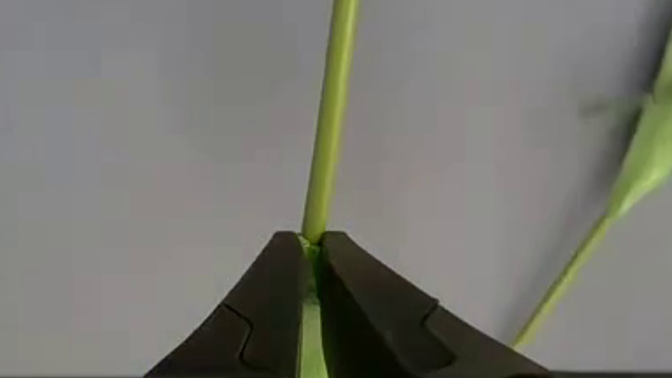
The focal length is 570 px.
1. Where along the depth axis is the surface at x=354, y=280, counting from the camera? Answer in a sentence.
I'd say 0.084 m.
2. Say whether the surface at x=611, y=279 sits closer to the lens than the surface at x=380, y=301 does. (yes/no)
no
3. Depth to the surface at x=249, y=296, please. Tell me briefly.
0.077 m from the camera.
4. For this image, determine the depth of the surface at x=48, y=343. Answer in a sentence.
Its depth is about 0.273 m.
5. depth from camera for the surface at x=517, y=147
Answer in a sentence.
Its depth is about 0.241 m.
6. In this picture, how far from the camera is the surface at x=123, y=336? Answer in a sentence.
It's 0.272 m away.
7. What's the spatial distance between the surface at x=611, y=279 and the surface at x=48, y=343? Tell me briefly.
approx 0.266 m
